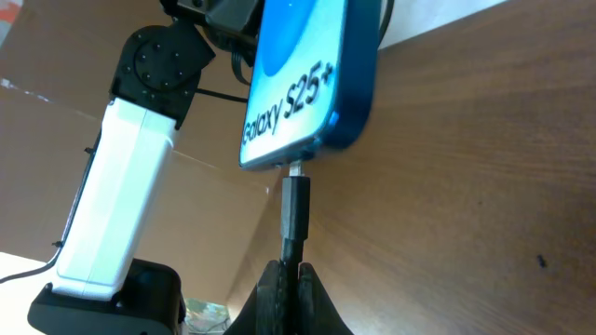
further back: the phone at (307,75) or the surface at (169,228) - the surface at (169,228)
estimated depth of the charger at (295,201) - 0.094 m
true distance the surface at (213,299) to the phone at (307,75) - 1.026 m
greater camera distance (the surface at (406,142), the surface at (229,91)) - the surface at (229,91)
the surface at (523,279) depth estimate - 0.276 m
